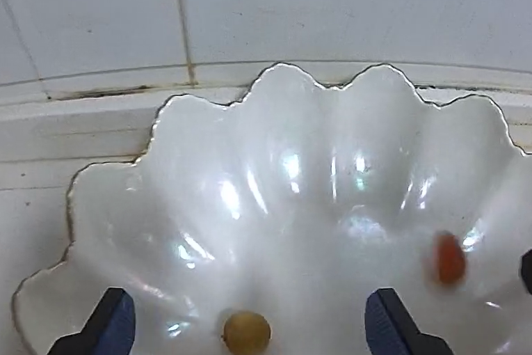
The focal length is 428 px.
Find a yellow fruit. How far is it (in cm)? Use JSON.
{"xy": [247, 335], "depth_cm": 19.0}
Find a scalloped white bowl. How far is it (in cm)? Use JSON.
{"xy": [184, 157], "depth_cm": 21.6}
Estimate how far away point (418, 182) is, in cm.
24.0
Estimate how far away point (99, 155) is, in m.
0.294
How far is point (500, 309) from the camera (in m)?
0.200
